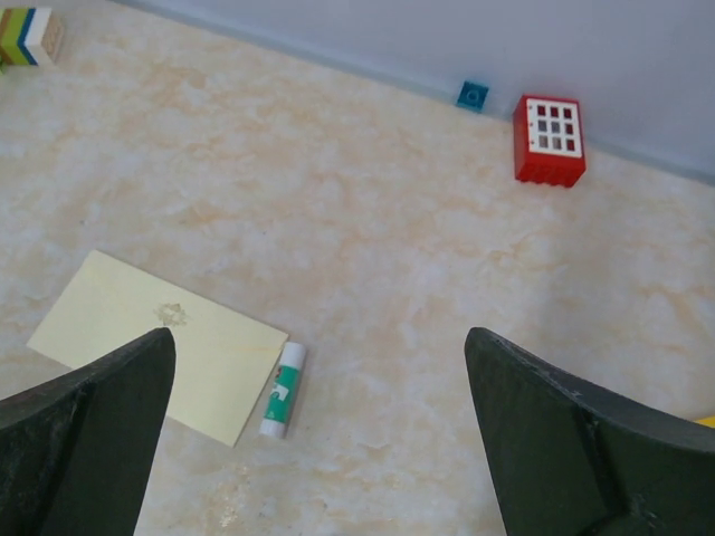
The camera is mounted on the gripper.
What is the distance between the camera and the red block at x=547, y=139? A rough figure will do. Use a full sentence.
From the look of it, the red block at x=547, y=139 is 53 centimeters from the camera.
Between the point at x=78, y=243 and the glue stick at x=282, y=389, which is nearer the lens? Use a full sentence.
In this photo, of the glue stick at x=282, y=389 and the point at x=78, y=243, the one closer to the camera is the glue stick at x=282, y=389.
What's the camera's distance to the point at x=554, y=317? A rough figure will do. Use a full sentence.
The range from the camera to the point at x=554, y=317 is 48 centimeters.
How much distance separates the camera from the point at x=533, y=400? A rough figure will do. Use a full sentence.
The picture puts the point at x=533, y=400 at a depth of 10 centimeters.
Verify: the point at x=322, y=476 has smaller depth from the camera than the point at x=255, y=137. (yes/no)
Yes.
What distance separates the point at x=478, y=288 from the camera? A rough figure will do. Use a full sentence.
The range from the camera to the point at x=478, y=288 is 48 centimeters.
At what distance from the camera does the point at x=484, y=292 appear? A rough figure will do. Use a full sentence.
The point at x=484, y=292 appears at a camera distance of 48 centimeters.
